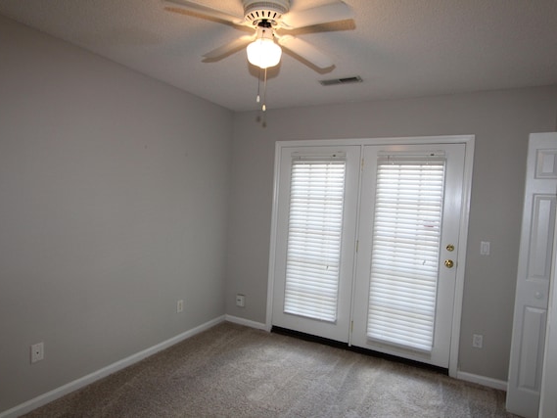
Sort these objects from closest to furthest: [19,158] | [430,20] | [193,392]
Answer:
[430,20] → [19,158] → [193,392]

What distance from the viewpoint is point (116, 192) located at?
9.37 ft

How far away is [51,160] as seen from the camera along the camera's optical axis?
240cm

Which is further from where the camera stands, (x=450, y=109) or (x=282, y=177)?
(x=282, y=177)

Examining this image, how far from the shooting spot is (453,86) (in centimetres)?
289

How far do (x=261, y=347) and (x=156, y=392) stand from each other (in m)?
1.17

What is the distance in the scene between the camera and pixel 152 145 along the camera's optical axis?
3.14m

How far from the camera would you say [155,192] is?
3198 millimetres

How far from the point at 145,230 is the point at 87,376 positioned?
3.98 ft

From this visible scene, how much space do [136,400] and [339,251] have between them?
7.13 feet

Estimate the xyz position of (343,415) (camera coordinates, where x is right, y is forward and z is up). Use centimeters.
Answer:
(46, 247, -147)

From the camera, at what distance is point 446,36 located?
2.04 meters

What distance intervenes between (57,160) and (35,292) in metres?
0.90

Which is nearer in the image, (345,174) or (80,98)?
(80,98)

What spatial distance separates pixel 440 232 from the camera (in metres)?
3.12

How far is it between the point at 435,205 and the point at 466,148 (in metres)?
0.56

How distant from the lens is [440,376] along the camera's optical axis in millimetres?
3081

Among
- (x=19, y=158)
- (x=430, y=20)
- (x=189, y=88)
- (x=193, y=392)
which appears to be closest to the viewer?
(x=430, y=20)

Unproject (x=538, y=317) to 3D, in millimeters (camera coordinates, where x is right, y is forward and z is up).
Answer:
(1864, 2466, -778)

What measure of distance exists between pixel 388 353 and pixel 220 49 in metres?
3.04

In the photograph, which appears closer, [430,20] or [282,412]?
[430,20]

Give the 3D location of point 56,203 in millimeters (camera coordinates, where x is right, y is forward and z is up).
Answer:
(-1542, 2436, 41)

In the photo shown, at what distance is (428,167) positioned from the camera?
314 cm
